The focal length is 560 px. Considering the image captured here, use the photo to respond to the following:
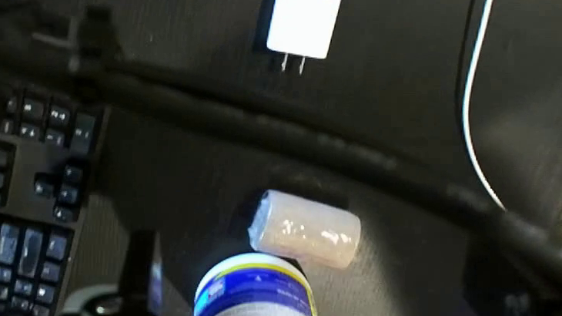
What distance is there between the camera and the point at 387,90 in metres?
0.447

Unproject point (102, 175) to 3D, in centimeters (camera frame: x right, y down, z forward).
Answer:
(-14.4, 1.4, 44.4)

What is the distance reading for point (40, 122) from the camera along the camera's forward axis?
1.266 feet

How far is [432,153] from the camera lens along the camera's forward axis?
1.547 feet

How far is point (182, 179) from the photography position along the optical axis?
1.492 feet

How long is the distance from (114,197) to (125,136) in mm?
56

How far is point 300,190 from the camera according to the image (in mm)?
471

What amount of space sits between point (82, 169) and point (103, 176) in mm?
33

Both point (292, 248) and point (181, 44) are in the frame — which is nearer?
point (181, 44)

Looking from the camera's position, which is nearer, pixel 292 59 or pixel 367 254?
pixel 292 59

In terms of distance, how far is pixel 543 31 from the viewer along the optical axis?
0.443 m

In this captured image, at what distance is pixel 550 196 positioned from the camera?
1.637 feet

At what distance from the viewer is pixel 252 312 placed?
1.358 ft

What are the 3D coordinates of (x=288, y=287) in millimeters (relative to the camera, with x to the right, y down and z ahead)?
(5, 106, 458)

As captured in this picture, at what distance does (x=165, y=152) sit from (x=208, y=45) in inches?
3.55

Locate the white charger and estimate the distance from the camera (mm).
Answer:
[303,19], 404 mm

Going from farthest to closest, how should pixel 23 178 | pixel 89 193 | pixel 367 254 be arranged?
pixel 367 254
pixel 89 193
pixel 23 178

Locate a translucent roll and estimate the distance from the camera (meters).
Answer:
(306, 228), 0.439 meters

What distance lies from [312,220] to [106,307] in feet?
1.113
